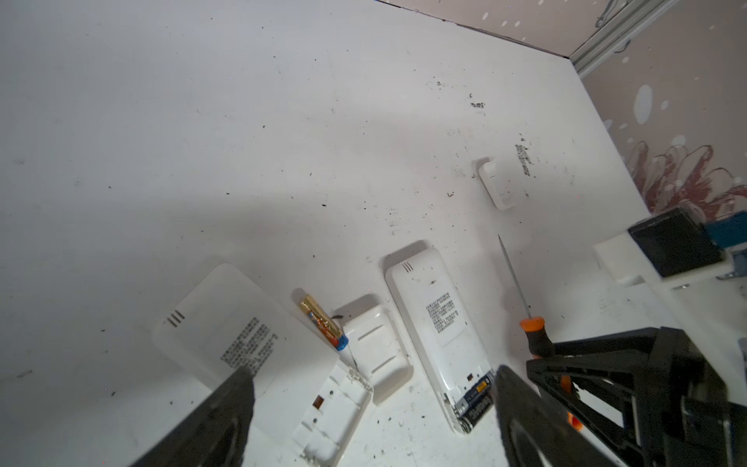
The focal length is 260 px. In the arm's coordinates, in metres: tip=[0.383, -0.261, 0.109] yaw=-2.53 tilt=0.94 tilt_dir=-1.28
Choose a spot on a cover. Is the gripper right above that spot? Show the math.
Cover: at (378, 347)
Where the gripper would land: (318, 367)
Offset right in the image ≈ 0.049 m
Offset up in the image ≈ 0.010 m
Image right, in the arm's axes = (cos(yaw), sin(yaw)) = (cos(-2.53), sin(-2.53)) = (-0.819, -0.574)
Image up, in the arm's axes = (-sin(yaw), cos(yaw)) = (0.574, -0.819)
Move = offset right × image right + offset up × image up = 0.049 × (-0.819, -0.574) + 0.010 × (0.574, -0.819) = (-0.034, -0.036) m
Goal = tip + move = (0.383, -0.261) + (-0.034, -0.036) = (0.349, -0.297) m
Distance to move = √((-0.034)² + (-0.036)²) = 0.050 m
Lined up (within 0.02 m)? 0.050 ≥ 0.02, so no
